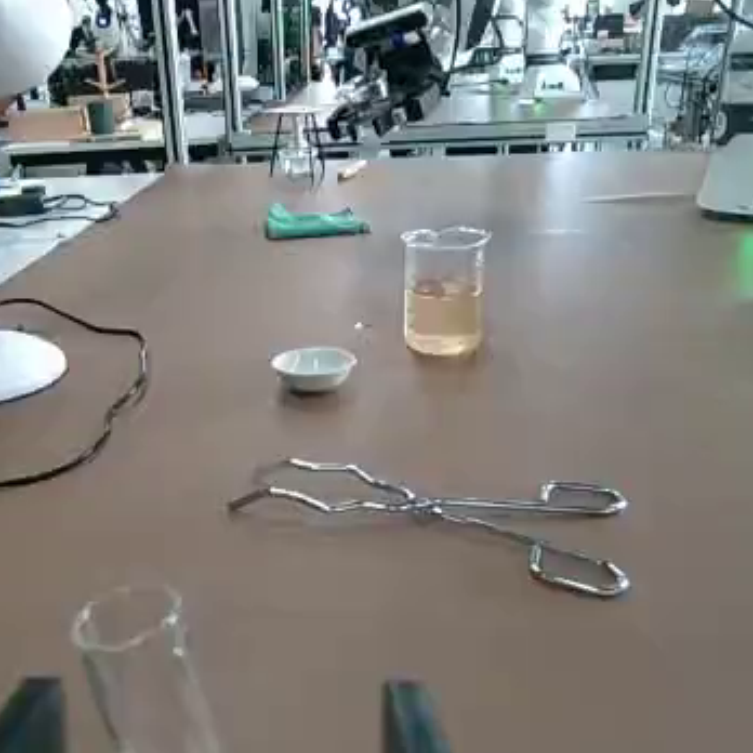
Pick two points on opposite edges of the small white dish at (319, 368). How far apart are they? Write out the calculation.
True size ≈ 6.2 cm
Edges: (275, 370), (353, 370)
Size in pixels = 353 - 275 = 78 px
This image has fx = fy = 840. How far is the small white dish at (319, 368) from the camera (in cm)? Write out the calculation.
Distance = focal length · true size / size in pixels = 840 · 6.2 / 78 = 66.8 cm
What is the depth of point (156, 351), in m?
0.795
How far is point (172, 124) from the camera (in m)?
1.993
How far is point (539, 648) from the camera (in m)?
0.389
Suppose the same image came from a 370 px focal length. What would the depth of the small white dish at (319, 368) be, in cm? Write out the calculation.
Distance = focal length · true size / size in pixels = 370 · 6.2 / 78 = 29.4 cm
